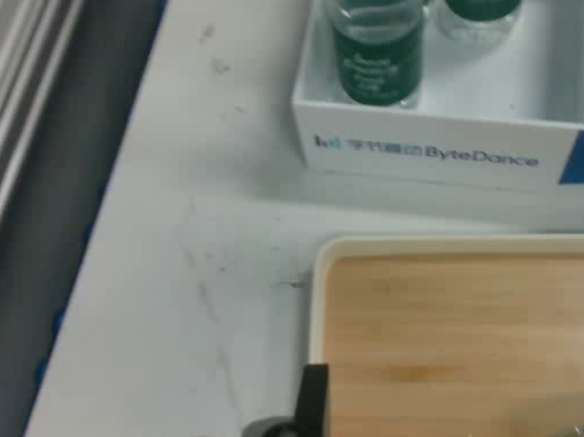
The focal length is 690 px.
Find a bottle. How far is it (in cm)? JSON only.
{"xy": [376, 20], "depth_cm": 41.8}
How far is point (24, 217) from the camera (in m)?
0.719
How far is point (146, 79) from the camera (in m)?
0.558
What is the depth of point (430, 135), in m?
0.452
